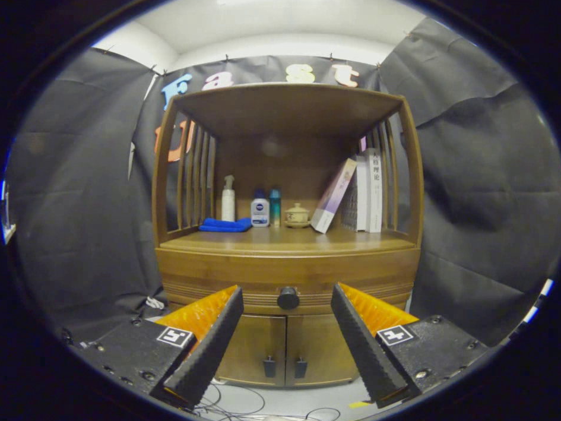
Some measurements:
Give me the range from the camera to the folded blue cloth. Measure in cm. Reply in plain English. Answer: Somewhere near 52.7 cm.
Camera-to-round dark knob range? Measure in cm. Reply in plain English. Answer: The round dark knob sits about 27.0 cm away.
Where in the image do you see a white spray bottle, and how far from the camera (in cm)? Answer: 228,199, 62.0 cm
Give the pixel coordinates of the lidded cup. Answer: 297,214
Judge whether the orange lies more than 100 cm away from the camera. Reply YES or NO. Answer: I don't see any orange in this image.
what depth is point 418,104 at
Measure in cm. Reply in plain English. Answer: Depth: 68.3 cm.
